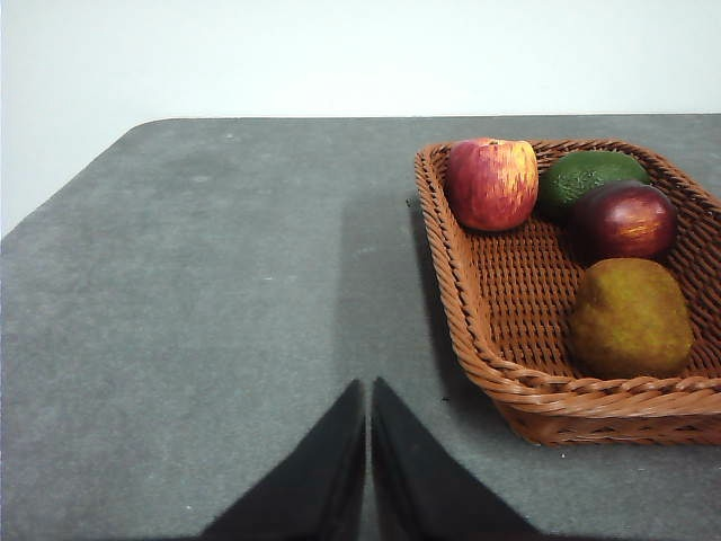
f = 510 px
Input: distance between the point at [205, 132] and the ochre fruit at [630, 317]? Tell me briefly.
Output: About 56.4 centimetres.
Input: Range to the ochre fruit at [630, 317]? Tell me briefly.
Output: Depth: 24.7 centimetres.
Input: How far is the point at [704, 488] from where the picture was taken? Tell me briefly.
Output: Approximately 23.1 centimetres.
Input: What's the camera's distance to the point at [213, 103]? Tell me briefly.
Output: 68.1 centimetres or so.
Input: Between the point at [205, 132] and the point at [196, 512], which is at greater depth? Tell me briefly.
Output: That's the point at [205, 132].
